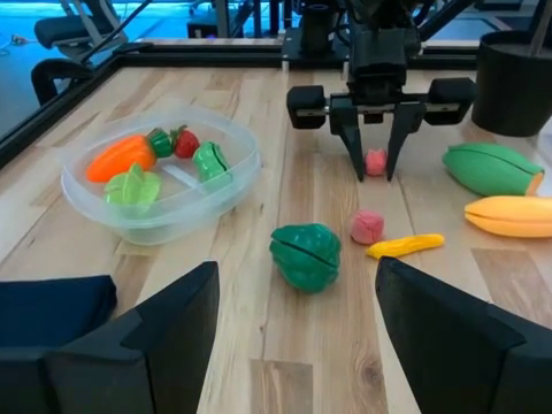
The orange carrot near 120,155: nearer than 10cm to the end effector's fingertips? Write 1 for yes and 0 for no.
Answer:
0
